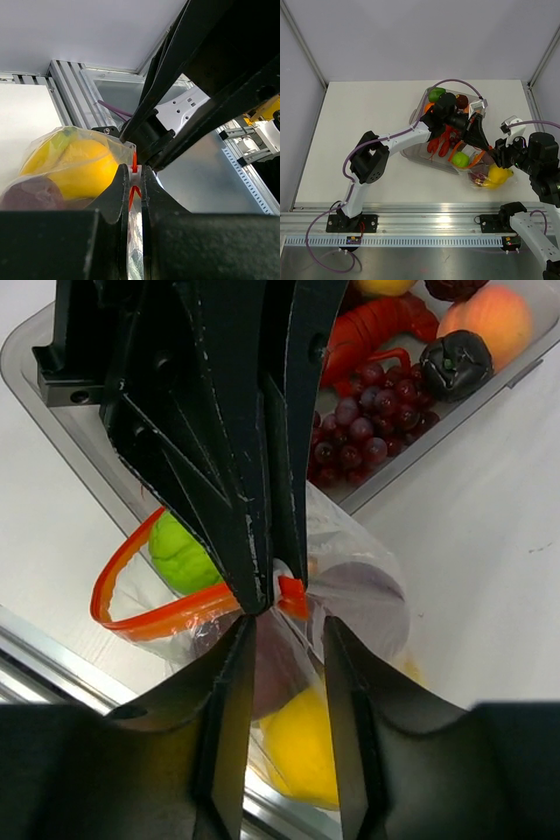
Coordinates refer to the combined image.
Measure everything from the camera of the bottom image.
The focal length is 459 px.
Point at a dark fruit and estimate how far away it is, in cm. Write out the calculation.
Pixel: (455, 362)
Edges: (441, 337), (470, 395)
Span in pixels = sqrt((470 - 441)^2 + (395 - 337)^2) = 65 px
True span: about 5.2 cm
Depth = focal length * true span / span in pixels = 459 * 5.2 / 65 = 36.7 cm
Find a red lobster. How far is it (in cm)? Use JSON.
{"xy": [377, 327], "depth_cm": 42.7}
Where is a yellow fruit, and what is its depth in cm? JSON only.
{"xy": [307, 747], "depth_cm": 22.7}
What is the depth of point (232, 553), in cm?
14.7
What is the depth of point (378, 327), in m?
0.428
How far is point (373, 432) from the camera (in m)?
0.379
